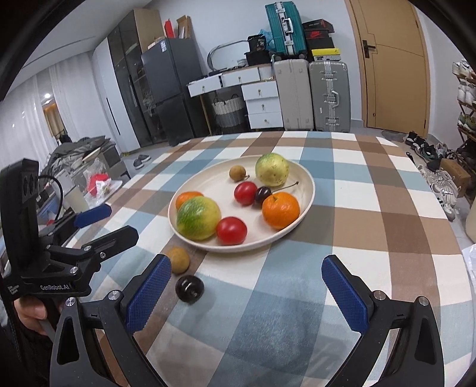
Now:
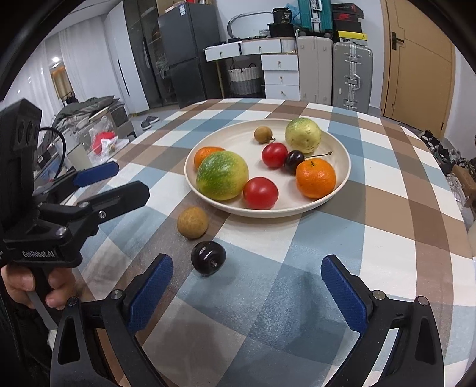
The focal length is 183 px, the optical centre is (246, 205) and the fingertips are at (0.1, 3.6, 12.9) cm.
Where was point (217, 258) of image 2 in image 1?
[196, 288]
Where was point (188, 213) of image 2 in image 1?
[171, 253]
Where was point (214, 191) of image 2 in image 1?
[191, 232]
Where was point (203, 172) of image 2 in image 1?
[180, 217]
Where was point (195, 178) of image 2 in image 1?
[175, 222]
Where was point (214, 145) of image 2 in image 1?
[192, 189]
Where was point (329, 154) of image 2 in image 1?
[297, 184]
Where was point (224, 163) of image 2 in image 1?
[196, 208]
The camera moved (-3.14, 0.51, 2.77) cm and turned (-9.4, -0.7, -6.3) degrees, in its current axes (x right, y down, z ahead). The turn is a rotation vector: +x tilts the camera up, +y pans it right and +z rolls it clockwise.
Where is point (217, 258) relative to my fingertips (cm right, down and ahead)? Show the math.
Same point in image 1: (196, 288)
Lens distortion: too large to triangulate
Depth ≈ 15.0 cm
Right of the camera ≈ -2.5 cm
Down from the camera ≈ 4.5 cm
Offset = (right, down, depth) - fingertips = (-2.5, 4.5, 15.0) - (0.1, 3.6, 12.9) = (-2.6, 0.9, 2.1) cm
Is that point where the fingertips would close? no
